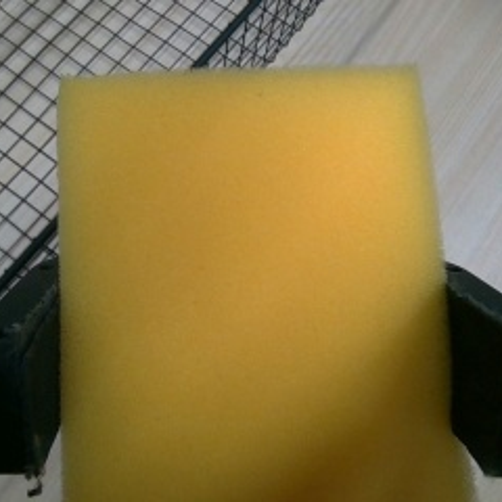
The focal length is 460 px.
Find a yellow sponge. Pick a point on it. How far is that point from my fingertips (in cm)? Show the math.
Where the fingertips would meet: at (241, 281), depth ~ 11.4 cm
Yellow sponge: at (245, 283), depth ~ 7.5 cm
Ahead = object depth - fingertip depth = 7.5 - 11.4 = -3.9 cm
Right of the fingertips ~ -0.3 cm
Down from the fingertips ~ -0.2 cm
Total distance = sqrt(ahead**2 + right**2 + down**2) = sqrt((-3.9)**2 + (-0.3)**2 + (-0.2)**2) = 3.9 cm
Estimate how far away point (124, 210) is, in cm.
7.6
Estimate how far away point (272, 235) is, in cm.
7.6
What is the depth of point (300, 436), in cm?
7.4
